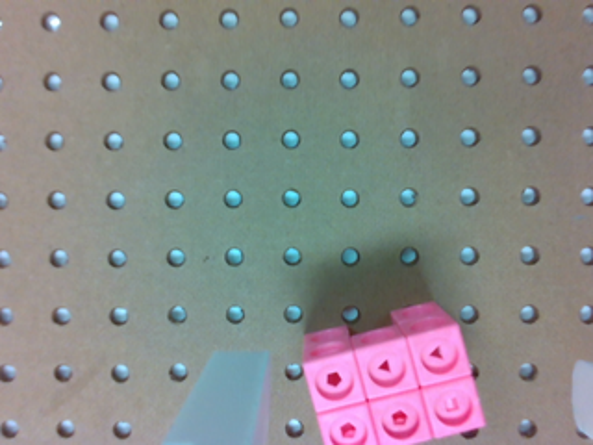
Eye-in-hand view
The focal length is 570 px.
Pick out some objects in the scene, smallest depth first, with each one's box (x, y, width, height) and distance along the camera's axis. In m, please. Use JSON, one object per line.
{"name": "pink block", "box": [304, 326, 61, 87], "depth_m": 0.208}
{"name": "pink block", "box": [350, 326, 69, 74], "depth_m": 0.209}
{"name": "pink block", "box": [391, 302, 80, 84], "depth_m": 0.210}
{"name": "pink block", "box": [421, 376, 65, 62], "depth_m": 0.210}
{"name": "pink block", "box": [317, 402, 61, 43], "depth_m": 0.210}
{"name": "pink block", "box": [369, 389, 63, 56], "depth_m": 0.216}

